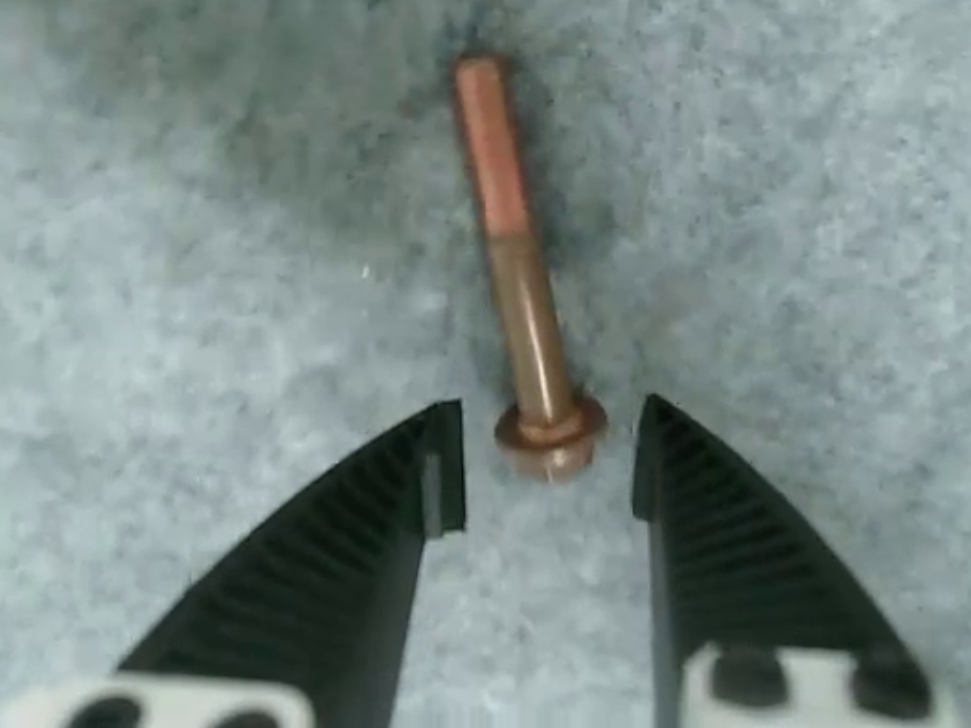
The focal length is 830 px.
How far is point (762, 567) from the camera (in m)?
0.092
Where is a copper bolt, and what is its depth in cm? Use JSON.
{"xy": [512, 260], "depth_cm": 13.8}
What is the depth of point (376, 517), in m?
0.105
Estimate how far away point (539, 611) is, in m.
0.186
